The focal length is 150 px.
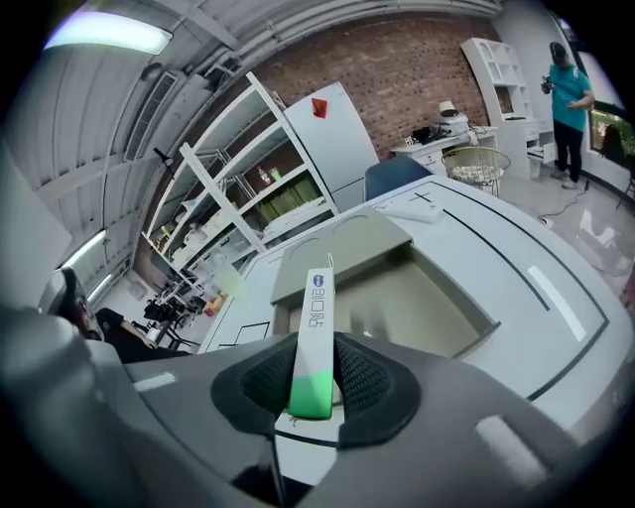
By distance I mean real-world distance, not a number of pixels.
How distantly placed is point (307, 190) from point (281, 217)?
1.476ft

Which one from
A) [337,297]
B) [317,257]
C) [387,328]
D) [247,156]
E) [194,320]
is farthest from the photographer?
[194,320]

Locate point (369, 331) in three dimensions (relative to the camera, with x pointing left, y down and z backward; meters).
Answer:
(-0.064, 0.091, -0.169)

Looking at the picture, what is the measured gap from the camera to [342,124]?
99.3cm

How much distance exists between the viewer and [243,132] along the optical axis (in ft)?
4.741

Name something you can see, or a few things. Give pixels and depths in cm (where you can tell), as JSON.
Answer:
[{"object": "open beige cardboard box", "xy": [427, 299], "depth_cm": 15.8}, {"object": "slim white-and-green bandage box", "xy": [317, 299]}]

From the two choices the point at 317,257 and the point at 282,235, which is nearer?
the point at 317,257

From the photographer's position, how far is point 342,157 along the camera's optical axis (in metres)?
1.160

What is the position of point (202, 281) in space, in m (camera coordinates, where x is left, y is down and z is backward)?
(1.882, 0.383, -2.094)

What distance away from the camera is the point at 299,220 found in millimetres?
1540

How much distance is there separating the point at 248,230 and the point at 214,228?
48.5cm

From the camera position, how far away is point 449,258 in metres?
0.183

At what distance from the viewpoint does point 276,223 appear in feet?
5.601

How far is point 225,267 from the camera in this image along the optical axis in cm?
41.3

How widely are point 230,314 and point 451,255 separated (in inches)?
20.94

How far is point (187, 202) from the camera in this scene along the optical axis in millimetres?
1578

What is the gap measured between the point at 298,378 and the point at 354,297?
0.525 feet

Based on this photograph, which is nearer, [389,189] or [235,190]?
[389,189]
